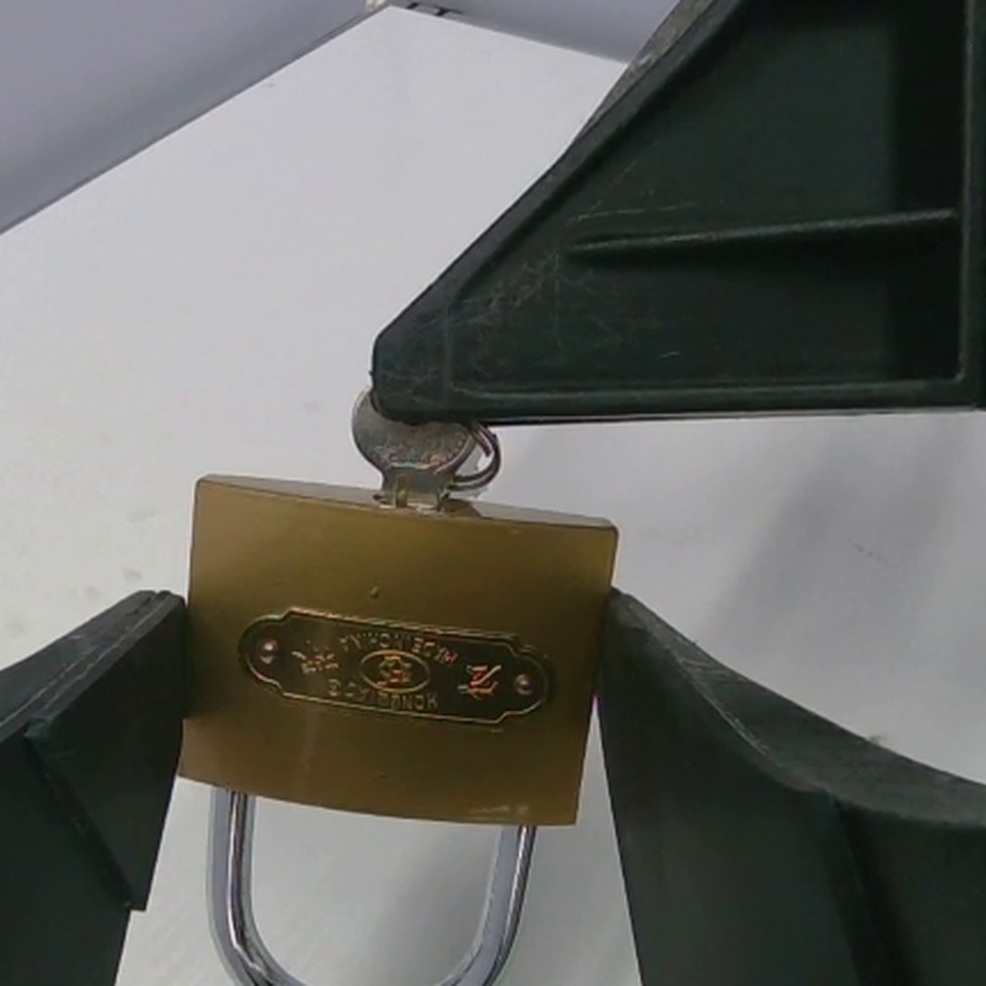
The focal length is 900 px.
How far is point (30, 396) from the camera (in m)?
0.428
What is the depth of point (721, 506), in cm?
35.0
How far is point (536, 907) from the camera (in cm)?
26.2
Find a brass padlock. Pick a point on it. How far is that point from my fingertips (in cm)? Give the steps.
Where the fingertips would meet: at (391, 605), depth: about 15.0 cm
Brass padlock: at (396, 637), depth: about 13.4 cm
Ahead = object depth - fingertip depth = 13.4 - 15.0 = -1.6 cm
Right of the fingertips: about 0.1 cm
Down from the fingertips: about 0.3 cm
Total distance = sqrt(ahead^2 + right^2 + down^2) = sqrt((-1.6)^2 + 0.1^2 + 0.3^2) = 1.6 cm
